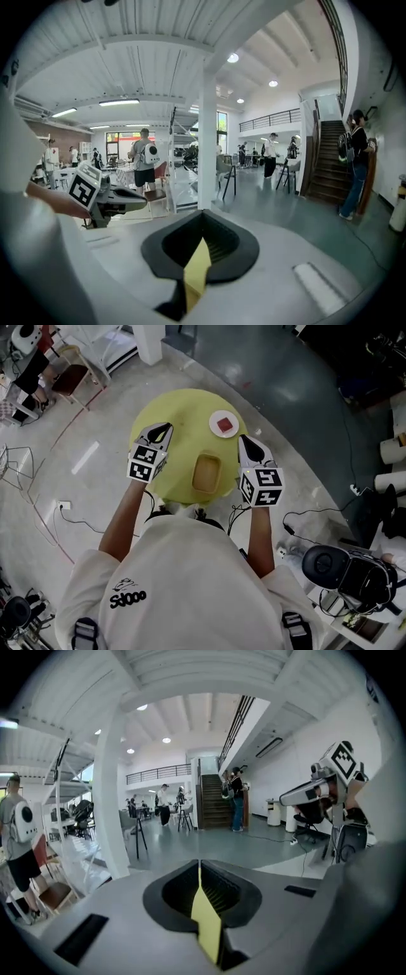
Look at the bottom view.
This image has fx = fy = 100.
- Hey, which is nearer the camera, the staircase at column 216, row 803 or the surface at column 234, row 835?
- The surface at column 234, row 835 is the nearer one.
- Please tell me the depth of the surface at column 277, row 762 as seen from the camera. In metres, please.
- Somewhere near 2.454 metres.
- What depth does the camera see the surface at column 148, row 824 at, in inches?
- Estimated at 156.4 inches.
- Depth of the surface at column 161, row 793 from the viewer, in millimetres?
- 3305 millimetres from the camera.
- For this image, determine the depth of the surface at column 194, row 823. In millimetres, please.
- That's 2775 millimetres.
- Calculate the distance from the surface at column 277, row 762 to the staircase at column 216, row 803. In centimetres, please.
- About 263.5 centimetres apart.
